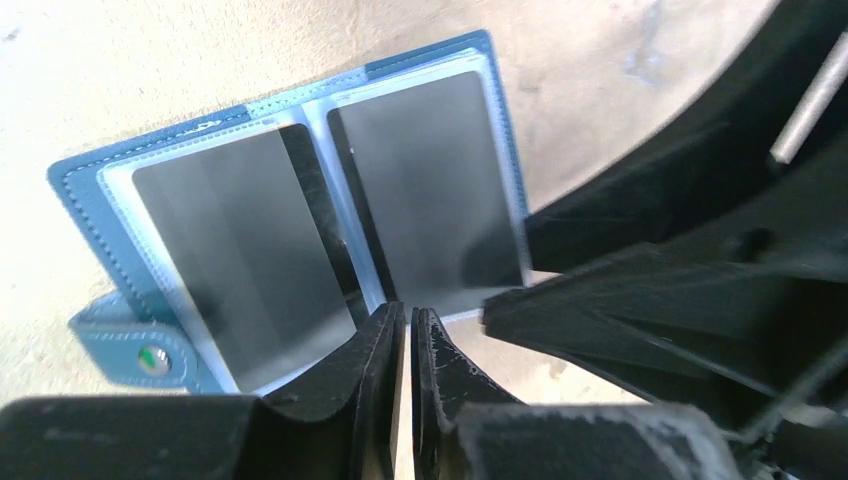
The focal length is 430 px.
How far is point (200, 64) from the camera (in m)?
0.135
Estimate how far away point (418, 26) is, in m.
0.164
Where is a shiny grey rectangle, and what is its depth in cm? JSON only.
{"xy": [222, 195], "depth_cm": 14.0}
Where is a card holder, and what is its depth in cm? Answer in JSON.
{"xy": [328, 204], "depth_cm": 15.7}
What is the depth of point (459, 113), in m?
0.159
